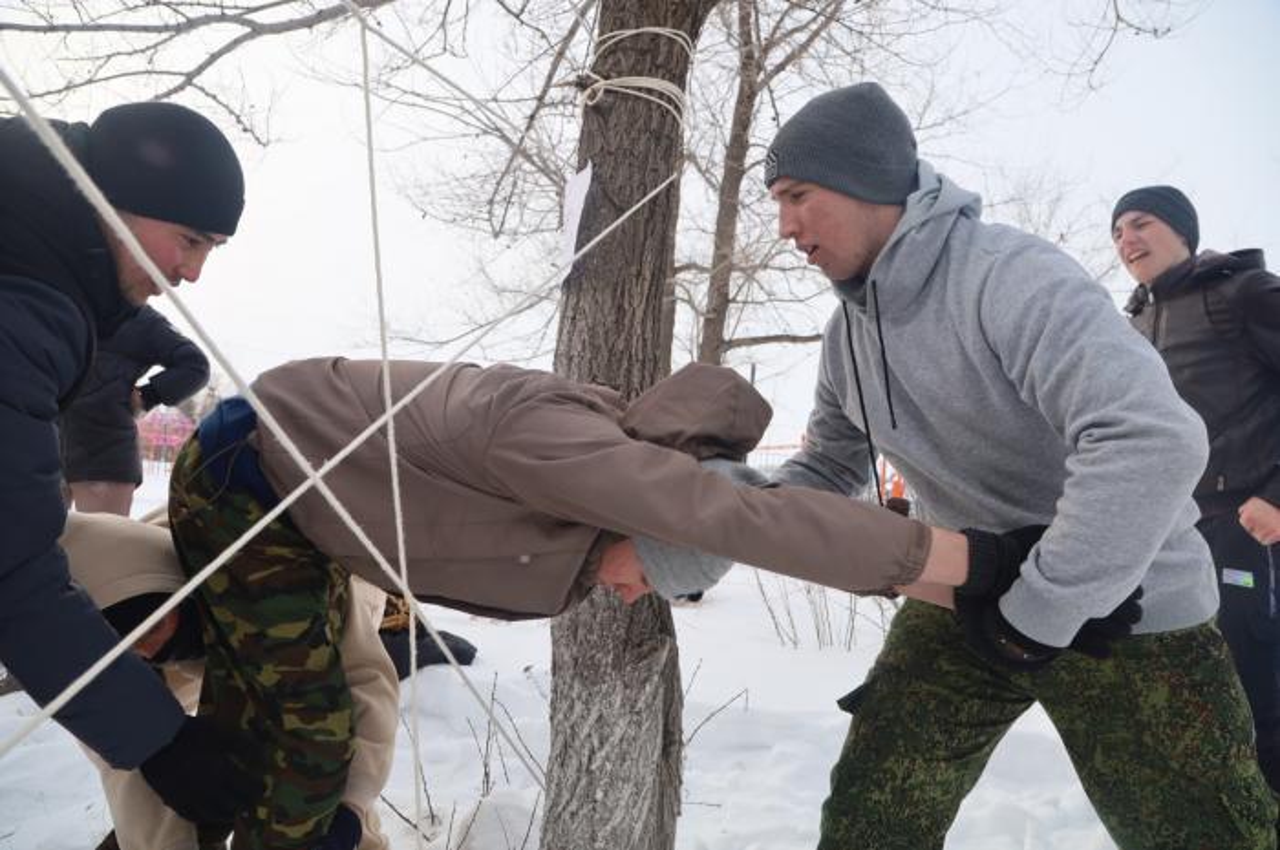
[request] What's your best estimate of how long the jacket sleeve near (693, 501) is (metres)? Leave out the unit.
[reply] 0.59
[request] I'm wondering whether the black glove near (1030, 649) is less wide than 0.3 m.
[reply] yes
[request] Which is at a greater distance from the camera, the black glove near (1030, 649) or the white paper tag on tree near (573, 212)?
[reply] white paper tag on tree
[request] Looking at this photo, what's the depth of the jacket sleeve near (693, 501) (metres)? Leave out the unit.
[reply] 1.27
